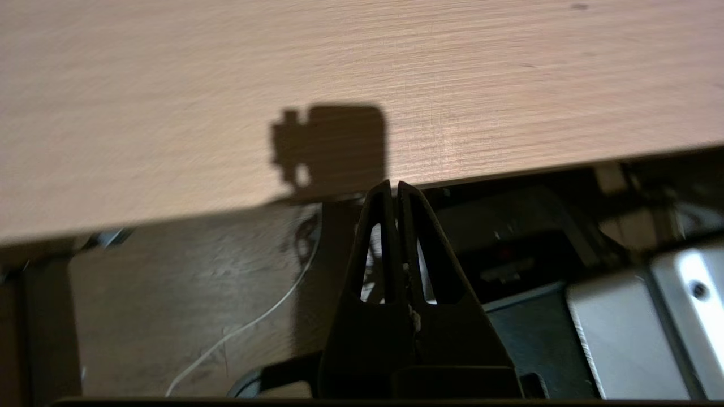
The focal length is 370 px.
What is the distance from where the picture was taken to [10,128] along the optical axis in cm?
21.2
